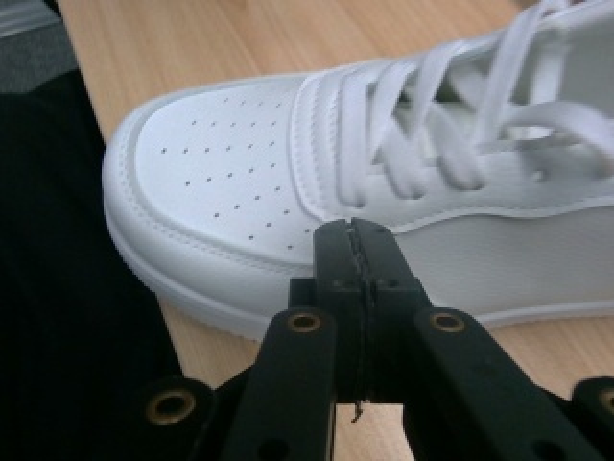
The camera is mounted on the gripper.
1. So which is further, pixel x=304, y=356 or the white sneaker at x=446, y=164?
the white sneaker at x=446, y=164
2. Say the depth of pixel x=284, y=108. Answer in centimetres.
13.9 centimetres
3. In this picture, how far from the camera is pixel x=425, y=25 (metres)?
0.246 metres
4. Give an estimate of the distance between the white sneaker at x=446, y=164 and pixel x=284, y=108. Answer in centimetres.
5.7 centimetres
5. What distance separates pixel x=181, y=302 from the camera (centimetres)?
15.2 centimetres
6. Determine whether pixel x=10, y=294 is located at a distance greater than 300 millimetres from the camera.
no
